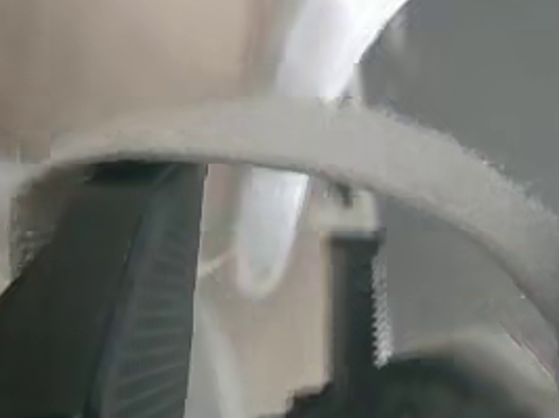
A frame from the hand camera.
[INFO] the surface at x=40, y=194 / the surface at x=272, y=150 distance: 2.3 centimetres
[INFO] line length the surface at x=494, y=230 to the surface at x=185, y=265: 3.2 centimetres
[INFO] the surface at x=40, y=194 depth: 8.4 centimetres
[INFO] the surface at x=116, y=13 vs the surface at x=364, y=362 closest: the surface at x=364, y=362
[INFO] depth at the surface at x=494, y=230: 8.6 centimetres
